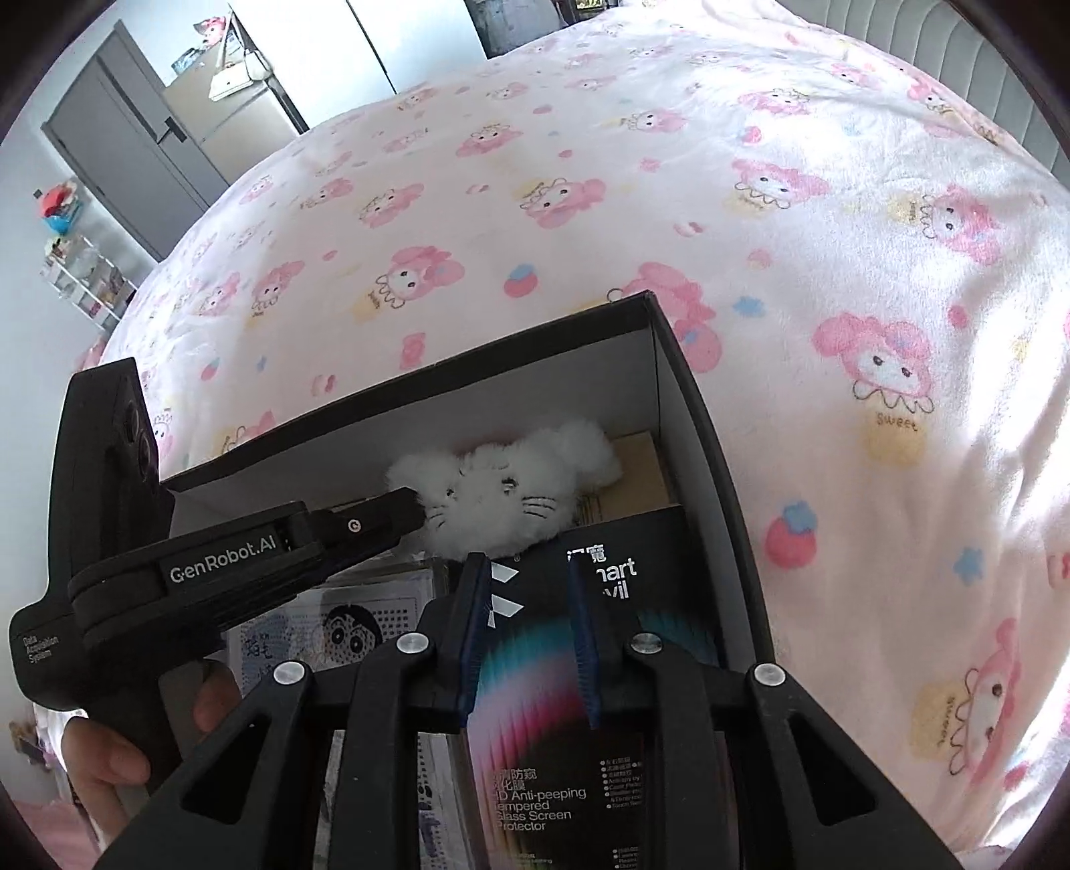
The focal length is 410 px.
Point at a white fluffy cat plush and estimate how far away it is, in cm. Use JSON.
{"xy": [499, 500], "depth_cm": 15.7}
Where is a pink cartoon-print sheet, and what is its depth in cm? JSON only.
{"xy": [852, 255], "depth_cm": 18.6}
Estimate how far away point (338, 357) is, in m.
0.295
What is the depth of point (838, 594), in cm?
14.1
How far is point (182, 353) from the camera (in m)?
0.393
